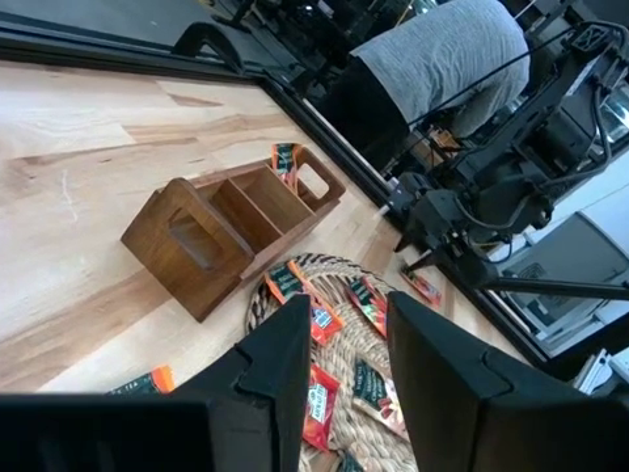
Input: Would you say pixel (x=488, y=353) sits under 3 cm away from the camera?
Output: nope
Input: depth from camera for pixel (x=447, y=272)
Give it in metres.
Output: 0.752 m
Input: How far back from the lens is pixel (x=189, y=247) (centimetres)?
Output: 27.0 cm
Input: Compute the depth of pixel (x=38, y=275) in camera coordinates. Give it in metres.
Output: 0.226 m
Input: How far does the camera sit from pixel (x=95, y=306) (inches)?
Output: 9.4 in
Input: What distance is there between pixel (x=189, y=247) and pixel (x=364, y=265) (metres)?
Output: 0.306 m
